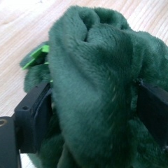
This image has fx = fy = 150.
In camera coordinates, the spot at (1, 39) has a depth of 18.4 cm.
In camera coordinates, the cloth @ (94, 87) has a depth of 7.3 cm.
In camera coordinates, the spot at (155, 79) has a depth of 10.7 cm.
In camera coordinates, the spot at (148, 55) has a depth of 10.0 cm.
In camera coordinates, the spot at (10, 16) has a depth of 19.4 cm.
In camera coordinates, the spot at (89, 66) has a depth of 7.3 cm.
